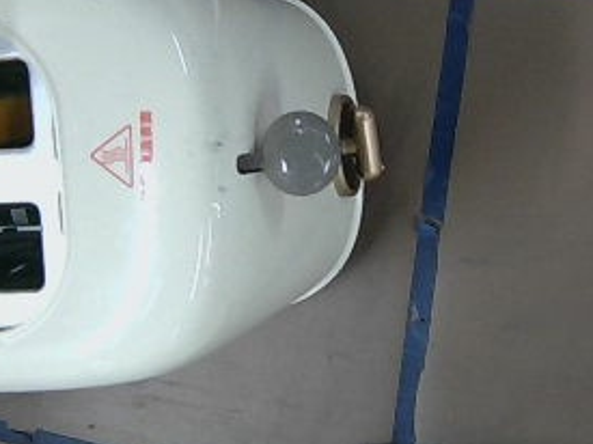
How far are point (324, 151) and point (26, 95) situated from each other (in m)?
0.095

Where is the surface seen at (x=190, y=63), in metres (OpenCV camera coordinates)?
(-0.030, -0.045, 0.281)

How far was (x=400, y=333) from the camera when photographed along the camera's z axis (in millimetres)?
430

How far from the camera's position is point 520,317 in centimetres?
41.4

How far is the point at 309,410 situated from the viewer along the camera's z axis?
44.6 centimetres

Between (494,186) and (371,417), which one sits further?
(371,417)

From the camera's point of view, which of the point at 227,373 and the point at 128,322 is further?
the point at 227,373

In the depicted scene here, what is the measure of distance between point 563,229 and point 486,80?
0.068 m

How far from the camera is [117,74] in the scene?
0.912 feet

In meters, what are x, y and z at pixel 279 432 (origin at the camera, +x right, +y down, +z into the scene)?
(-0.007, 0.093, 0.451)

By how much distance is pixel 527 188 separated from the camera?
408mm

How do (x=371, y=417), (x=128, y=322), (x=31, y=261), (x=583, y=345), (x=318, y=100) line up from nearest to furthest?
(x=128, y=322) → (x=31, y=261) → (x=318, y=100) → (x=583, y=345) → (x=371, y=417)

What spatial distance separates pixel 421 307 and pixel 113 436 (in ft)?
0.524

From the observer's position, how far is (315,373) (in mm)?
444

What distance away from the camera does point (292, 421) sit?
44.9cm

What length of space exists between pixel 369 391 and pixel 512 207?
3.95 inches

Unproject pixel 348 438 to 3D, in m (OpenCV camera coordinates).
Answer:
(0.023, 0.094, 0.442)

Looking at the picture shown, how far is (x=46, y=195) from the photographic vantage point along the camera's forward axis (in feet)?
0.964

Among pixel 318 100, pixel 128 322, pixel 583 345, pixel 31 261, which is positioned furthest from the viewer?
pixel 583 345

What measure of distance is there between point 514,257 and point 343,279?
7.3 centimetres

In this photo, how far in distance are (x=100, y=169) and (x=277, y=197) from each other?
0.057 m

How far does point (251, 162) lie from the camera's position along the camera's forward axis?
0.291 m
